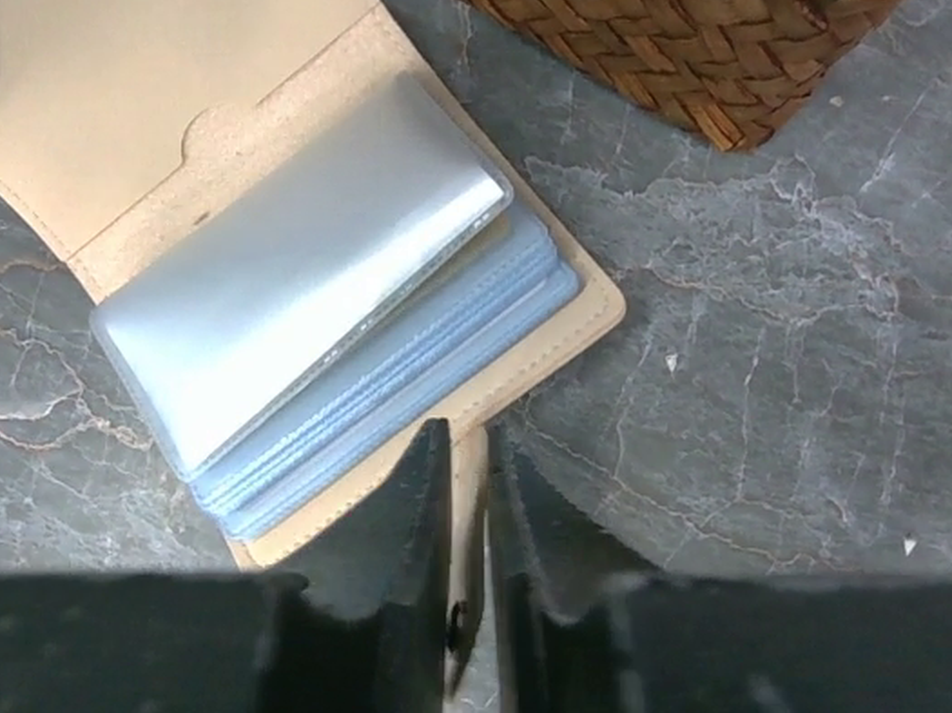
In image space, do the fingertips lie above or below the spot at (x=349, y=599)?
above
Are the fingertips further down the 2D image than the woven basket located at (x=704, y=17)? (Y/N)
Y
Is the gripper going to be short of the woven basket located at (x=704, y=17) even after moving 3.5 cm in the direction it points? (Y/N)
Y
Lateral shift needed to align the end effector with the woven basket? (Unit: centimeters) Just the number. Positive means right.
4.2
